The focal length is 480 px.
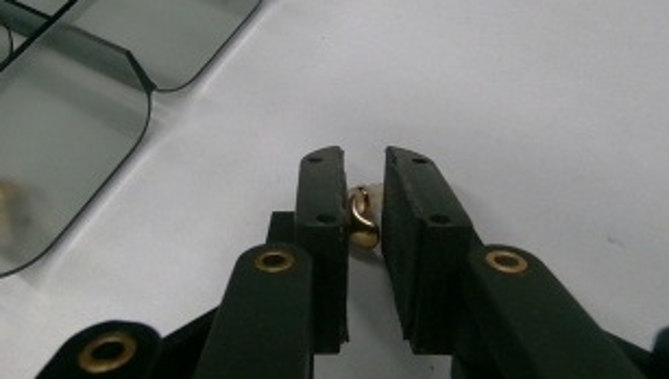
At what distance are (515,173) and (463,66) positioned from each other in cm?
3.6

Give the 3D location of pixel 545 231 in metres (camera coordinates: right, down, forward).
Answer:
(0.048, 0.010, 0.109)

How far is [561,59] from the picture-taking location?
131mm

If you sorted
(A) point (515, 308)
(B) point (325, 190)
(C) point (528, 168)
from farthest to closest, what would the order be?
(C) point (528, 168)
(B) point (325, 190)
(A) point (515, 308)

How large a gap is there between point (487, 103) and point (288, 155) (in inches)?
2.15

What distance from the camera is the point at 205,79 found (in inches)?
5.49

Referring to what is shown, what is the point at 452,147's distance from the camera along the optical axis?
4.78 inches

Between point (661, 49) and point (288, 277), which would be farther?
point (661, 49)

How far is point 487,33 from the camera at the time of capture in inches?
5.41

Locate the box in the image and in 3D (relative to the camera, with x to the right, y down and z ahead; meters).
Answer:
(27, 75), at (-0.060, -0.022, 0.090)

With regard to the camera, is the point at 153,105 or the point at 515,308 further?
the point at 153,105

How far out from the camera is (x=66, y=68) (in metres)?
0.10

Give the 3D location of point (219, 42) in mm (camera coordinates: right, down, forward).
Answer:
(-34, -44, 139)

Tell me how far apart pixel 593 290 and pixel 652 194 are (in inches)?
1.13

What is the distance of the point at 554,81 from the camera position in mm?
128

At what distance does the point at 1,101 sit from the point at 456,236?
8.7cm

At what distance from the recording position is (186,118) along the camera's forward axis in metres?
0.13

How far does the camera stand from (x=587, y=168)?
11.5 cm
